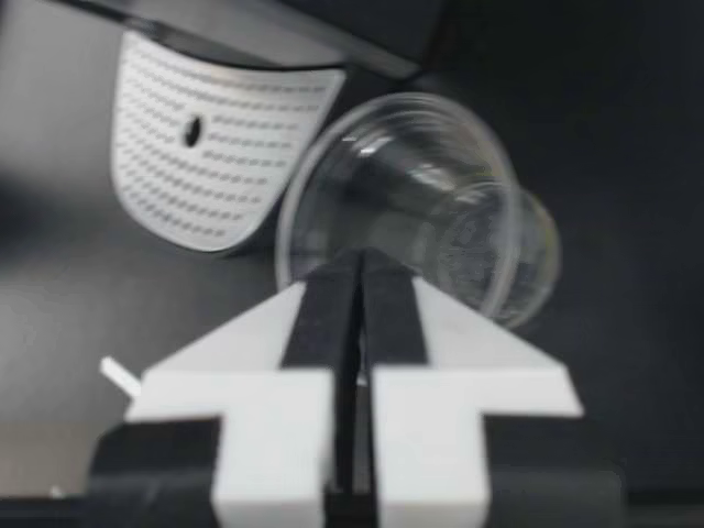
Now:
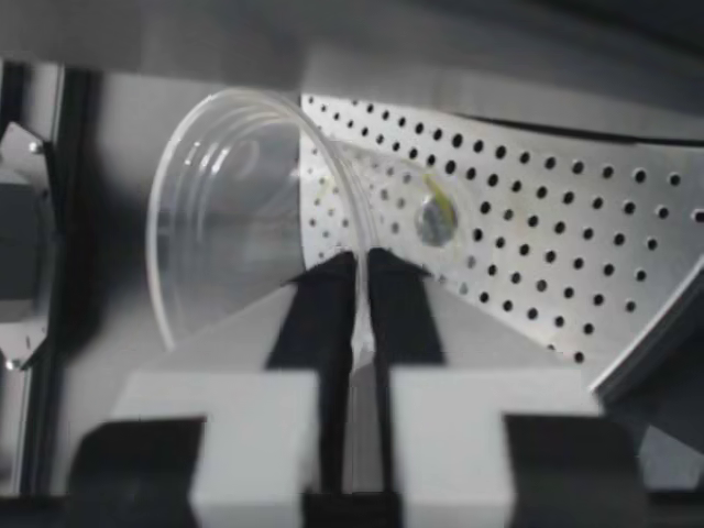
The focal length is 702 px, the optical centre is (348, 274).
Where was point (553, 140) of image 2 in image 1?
[251, 71]
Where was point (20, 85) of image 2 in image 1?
out of view
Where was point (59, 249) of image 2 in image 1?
out of view
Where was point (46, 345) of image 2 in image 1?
out of view
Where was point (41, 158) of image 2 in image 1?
out of view
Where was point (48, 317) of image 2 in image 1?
out of view
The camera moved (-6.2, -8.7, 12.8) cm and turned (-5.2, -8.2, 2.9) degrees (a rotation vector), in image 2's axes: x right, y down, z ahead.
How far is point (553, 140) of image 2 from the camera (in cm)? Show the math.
Match in image 1: (251, 71)
Lens distortion: small
Corrected for the turn = (251, 71) rotated by (5.2, 8.2, -2.9) degrees = (339, 5)
Disparity in x = 339 - 553 = -214 px
Pixels from centre = 339 - 348 = -9 px
Depth = (focal length * move right - pixels from centre * move ahead) / disparity = (702 * (-6.2) - (-9) * 12.8) / (-214) = (-4352.4 - (-115.2)) / (-214) = -4237.2 / (-214) = 19.8 cm
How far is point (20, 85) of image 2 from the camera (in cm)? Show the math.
Match in image 1: out of view, so can't triangulate
Depth by eye ≈ 67.3 cm
